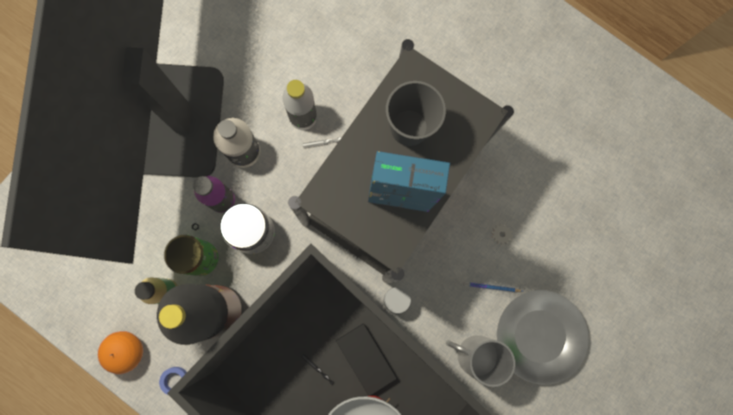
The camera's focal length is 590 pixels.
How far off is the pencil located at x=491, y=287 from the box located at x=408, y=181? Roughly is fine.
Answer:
46 cm
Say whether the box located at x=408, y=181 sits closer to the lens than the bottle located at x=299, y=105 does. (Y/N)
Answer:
Y
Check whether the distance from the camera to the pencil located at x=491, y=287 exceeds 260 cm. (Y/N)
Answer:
N
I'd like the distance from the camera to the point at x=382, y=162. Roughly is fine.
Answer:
71 cm
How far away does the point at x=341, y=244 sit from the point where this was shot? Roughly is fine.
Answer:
110 cm
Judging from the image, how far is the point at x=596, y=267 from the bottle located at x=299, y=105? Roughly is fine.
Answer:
63 cm
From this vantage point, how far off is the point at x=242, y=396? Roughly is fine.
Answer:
106 cm
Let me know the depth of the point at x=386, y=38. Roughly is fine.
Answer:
117 cm
